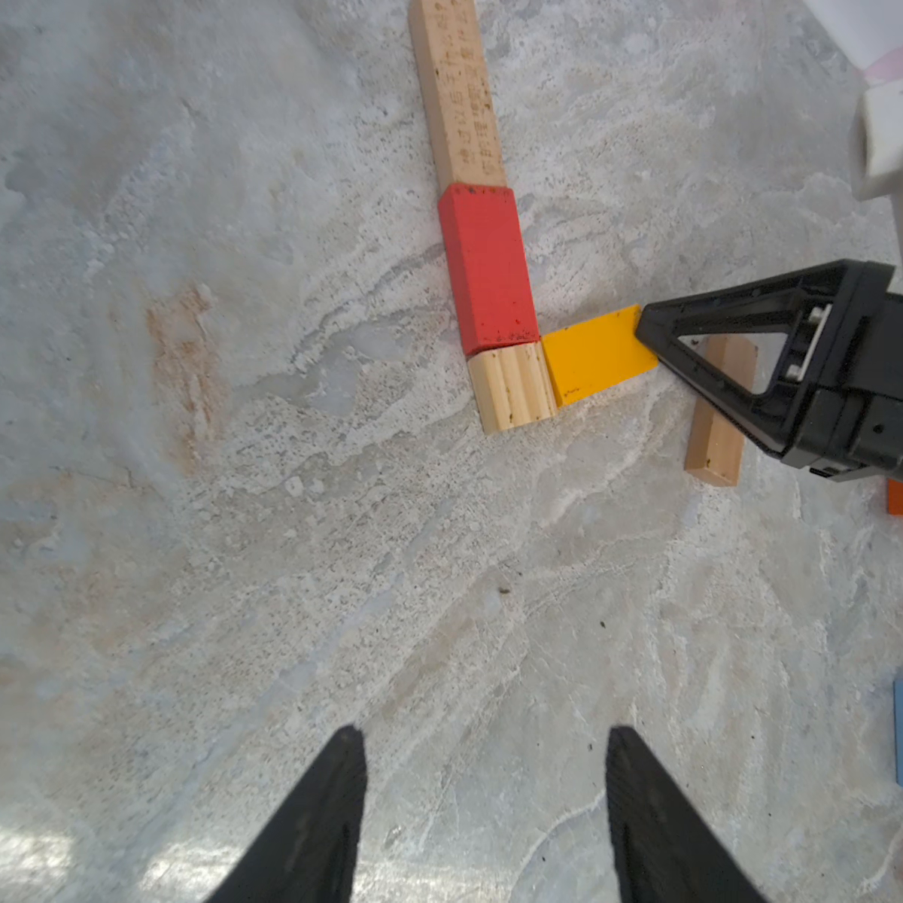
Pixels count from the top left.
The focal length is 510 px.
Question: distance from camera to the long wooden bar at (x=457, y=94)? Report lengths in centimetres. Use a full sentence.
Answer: Seen from the camera, the long wooden bar at (x=457, y=94) lies at a depth of 20.0 centimetres.

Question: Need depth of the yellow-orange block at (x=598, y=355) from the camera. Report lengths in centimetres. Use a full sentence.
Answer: From where the picture was taken, the yellow-orange block at (x=598, y=355) is about 22.2 centimetres away.

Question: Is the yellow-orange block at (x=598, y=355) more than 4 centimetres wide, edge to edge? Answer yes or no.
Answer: no

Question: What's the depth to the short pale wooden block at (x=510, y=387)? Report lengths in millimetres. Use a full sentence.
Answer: The camera sees the short pale wooden block at (x=510, y=387) at a depth of 201 millimetres.

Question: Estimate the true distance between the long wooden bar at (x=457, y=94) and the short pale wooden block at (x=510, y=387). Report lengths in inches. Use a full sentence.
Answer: From the long wooden bar at (x=457, y=94) to the short pale wooden block at (x=510, y=387) it is 4.4 inches.

